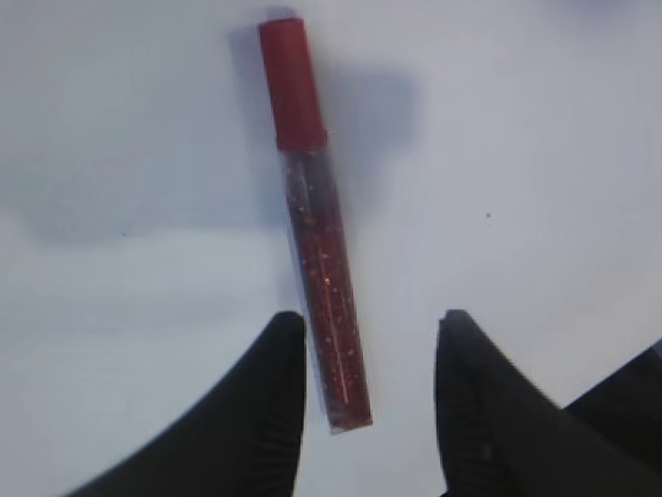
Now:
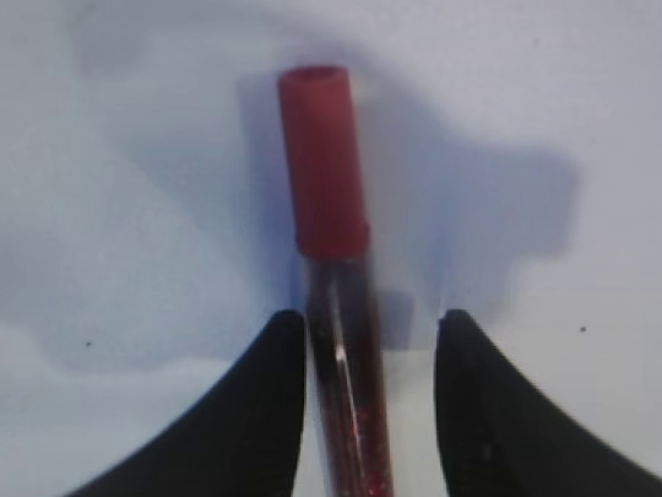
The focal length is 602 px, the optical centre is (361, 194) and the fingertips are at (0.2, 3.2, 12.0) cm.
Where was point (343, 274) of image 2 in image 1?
[308, 163]
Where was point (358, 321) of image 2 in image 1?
[322, 199]
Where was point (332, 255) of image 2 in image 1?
[302, 149]
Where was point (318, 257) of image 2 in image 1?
[292, 151]
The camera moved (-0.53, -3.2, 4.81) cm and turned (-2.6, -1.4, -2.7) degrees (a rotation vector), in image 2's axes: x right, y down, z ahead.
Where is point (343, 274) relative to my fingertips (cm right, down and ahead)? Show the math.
In image 1: (308, 163)
Lens distortion: small
Corrected for the turn = (308, 163) rotated by (2.6, 1.4, 2.7) degrees = (325, 133)
Shift in y = 133 - 274 = -141 px
Pixels from centre = 133 - 194 = -61 px
Depth = (focal length * move down - pixels from centre * move ahead) / shift = (602 * (-3.2) - (-61) * 4.81) / (-141) = (-1926.4 - (-293.41)) / (-141) = -1632.99 / (-141) = 11.6 cm
Right of the camera = (x - centre x) * depth / focal length = (343 - 361) * 11.6 / 602 = -0.3 cm
Down from the camera = (y - centre y) * depth / focal length = (274 - 194) * 11.6 / 602 = 1.5 cm
Offset = (right, down, depth) - fingertips = (-0.3, 1.5, 11.6) - (0.2, 3.2, 12.0) = (-0.5, -1.7, -0.4) cm
Between the fingers? maybe
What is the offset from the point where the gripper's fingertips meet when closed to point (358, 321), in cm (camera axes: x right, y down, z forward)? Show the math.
In image 1: (322, 199)
Lens distortion: small
Corrected for the turn = (322, 199) rotated by (2.6, 1.4, 2.7) degrees = (337, 170)
Shift in y = 170 - 321 = -151 px
Pixels from centre = 170 - 194 = -24 px
Depth = (focal length * move down - pixels from centre * move ahead) / shift = (602 * (-3.2) - (-24) * 4.81) / (-151) = (-1926.4 - (-115.44)) / (-151) = -1810.96 / (-151) = 12.0 cm
Right of the camera = (x - centre x) * depth / focal length = (358 - 361) * 12.0 / 602 = -0.1 cm
Down from the camera = (y - centre y) * depth / focal length = (321 - 194) * 12.0 / 602 = 2.5 cm
Offset = (right, down, depth) - fingertips = (-0.1, 2.5, 12.0) - (0.2, 3.2, 12.0) = (-0.3, -0.7, 0.0) cm
Between the fingers? yes
